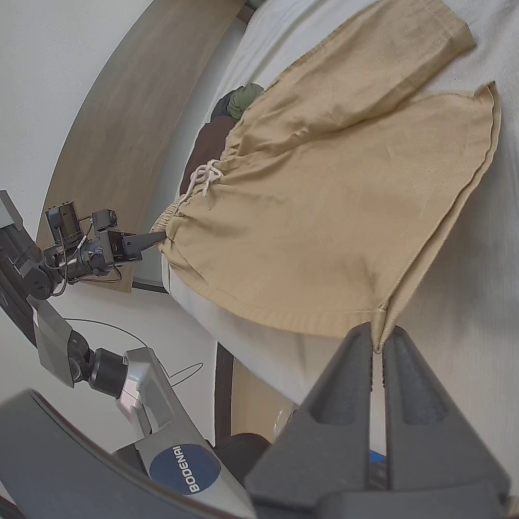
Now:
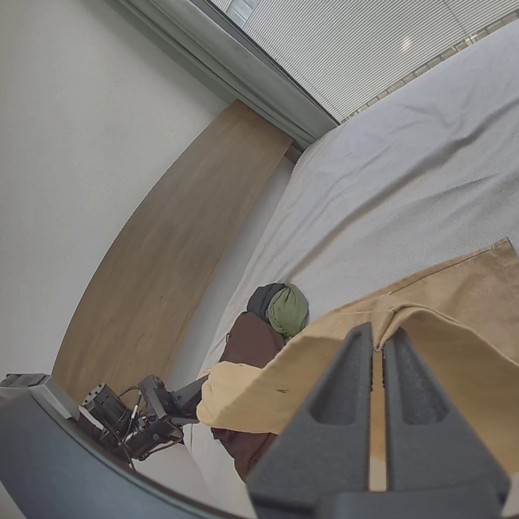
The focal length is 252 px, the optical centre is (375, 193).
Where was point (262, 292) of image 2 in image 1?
[223, 99]
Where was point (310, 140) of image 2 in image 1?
out of view
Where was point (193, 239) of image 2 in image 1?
[156, 91]
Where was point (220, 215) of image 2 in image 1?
[179, 69]
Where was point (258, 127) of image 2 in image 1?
out of view
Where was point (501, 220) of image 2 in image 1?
out of view
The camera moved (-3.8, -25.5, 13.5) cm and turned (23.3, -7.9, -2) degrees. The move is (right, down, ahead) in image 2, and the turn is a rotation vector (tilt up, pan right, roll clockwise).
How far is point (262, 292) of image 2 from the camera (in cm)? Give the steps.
In image 1: (223, 99)
Lens distortion: too large to triangulate
Estimated depth ≈ 59.4 cm
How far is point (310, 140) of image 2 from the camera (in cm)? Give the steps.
In image 1: out of view, so can't triangulate
Estimated depth ≈ 134.6 cm
